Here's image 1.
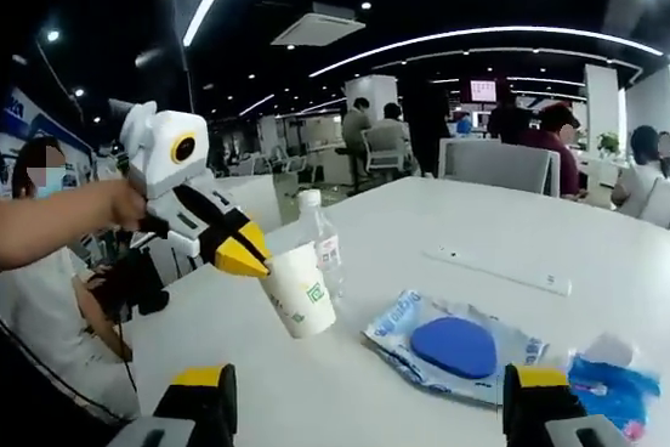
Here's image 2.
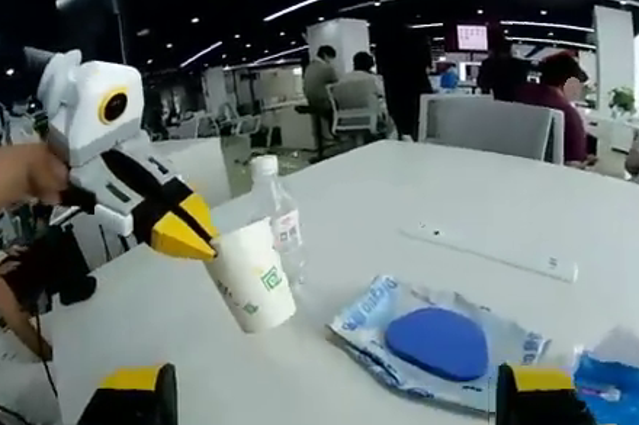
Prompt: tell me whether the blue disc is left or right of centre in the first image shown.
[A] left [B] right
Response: B

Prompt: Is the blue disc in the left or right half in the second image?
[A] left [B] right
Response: B

